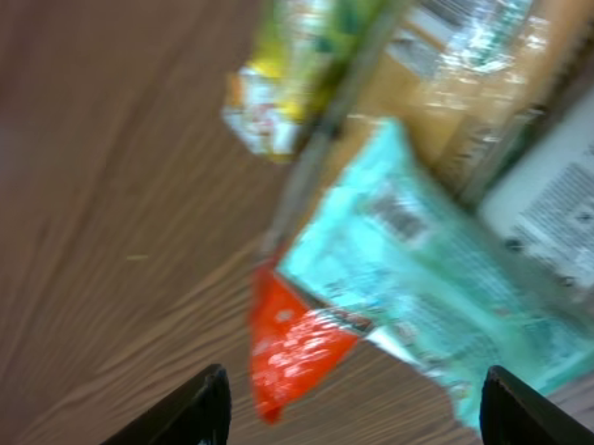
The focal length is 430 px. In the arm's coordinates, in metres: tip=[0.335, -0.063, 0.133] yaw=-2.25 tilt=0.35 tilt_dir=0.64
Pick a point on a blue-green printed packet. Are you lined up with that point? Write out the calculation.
Blue-green printed packet: at (390, 255)
Where the gripper would land: (422, 257)
Gap right in the picture ≈ -0.013 m
Gap up in the picture ≈ 0.000 m
Picture right, in the arm's axes = (cos(yaw), sin(yaw)) = (cos(-2.25), sin(-2.25)) = (-0.628, -0.778)
Picture up, in the arm's axes = (-sin(yaw), cos(yaw)) = (0.778, -0.628)
Move = gap right × picture right + gap up × picture up = -0.013 × (-0.628, -0.778) + 0.000 × (0.778, -0.628) = (0.008, 0.010) m
New position = tip + move = (0.335, -0.063) + (0.008, 0.010) = (0.343, -0.053) m
Length of the move = √(0.008² + 0.010²) = 0.013 m
Lined up (within 0.02 m)? 0.013 < 0.02, so yes
